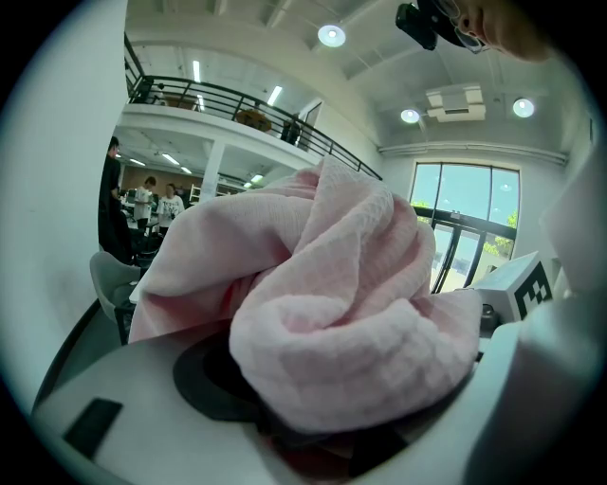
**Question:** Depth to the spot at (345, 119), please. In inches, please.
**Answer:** 144.3 in

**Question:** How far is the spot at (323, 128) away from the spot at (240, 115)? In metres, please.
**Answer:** 2.330 m

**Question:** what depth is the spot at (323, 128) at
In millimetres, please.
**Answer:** 3494 mm

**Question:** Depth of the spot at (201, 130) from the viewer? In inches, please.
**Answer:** 79.2 in

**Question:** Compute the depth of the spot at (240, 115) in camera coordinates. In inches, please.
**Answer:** 98.2 in

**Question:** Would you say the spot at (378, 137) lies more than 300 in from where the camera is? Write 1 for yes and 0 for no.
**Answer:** 0

